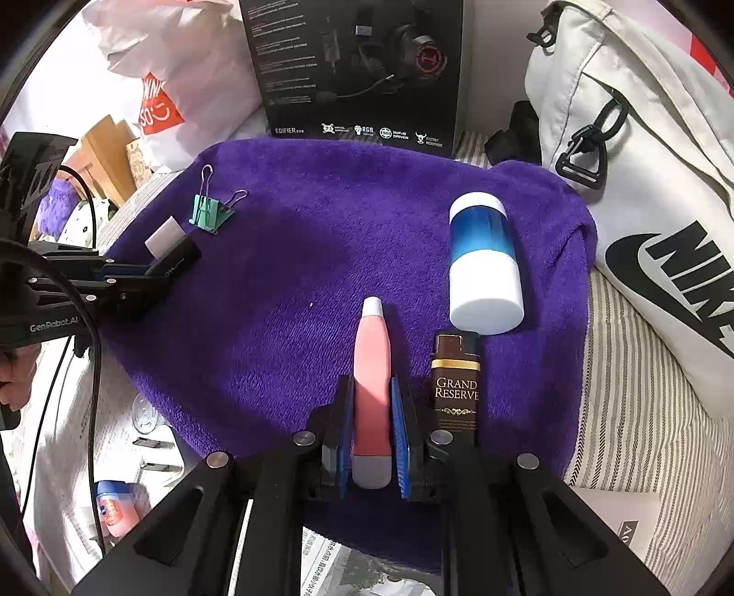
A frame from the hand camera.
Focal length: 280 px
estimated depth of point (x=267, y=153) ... 21.0 centimetres.
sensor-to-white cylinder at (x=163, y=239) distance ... 16.6 centimetres.
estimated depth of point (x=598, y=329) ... 13.7 centimetres.
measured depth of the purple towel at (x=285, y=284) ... 16.1 centimetres.
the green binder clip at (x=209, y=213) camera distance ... 18.9 centimetres.
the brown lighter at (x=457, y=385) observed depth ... 11.6 centimetres.
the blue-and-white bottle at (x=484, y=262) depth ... 11.9 centimetres.
